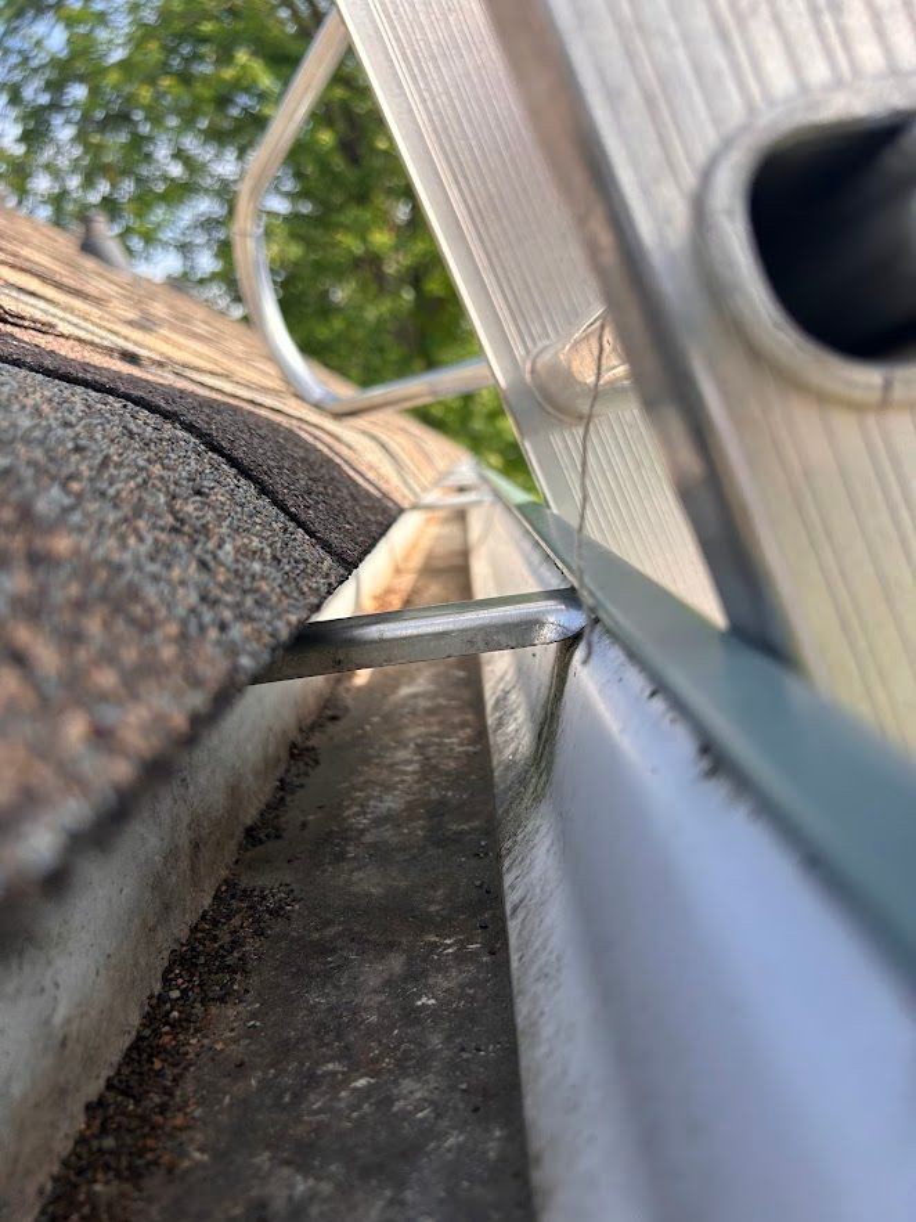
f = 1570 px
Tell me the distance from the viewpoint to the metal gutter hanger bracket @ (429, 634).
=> Roughly 397 mm
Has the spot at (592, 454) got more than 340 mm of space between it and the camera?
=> Yes
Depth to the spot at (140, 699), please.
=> Roughly 270 mm
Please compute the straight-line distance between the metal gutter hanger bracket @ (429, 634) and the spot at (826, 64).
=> Roughly 167 mm
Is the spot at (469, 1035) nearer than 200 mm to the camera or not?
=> No
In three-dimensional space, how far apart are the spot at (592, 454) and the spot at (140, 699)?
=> Roughly 279 mm
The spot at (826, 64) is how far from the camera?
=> Roughly 298 mm
